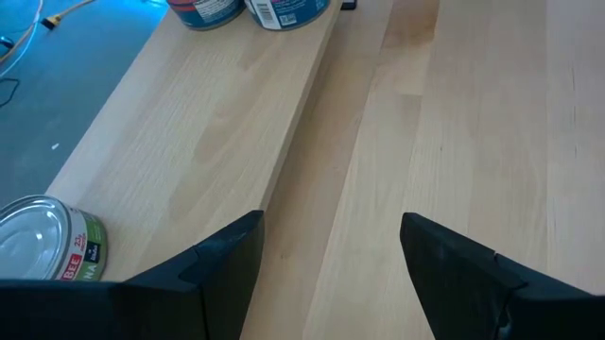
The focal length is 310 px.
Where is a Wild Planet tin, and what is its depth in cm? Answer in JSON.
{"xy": [280, 14], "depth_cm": 25.3}
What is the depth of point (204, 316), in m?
0.06
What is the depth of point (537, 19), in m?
0.26
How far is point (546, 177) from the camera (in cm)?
20.4
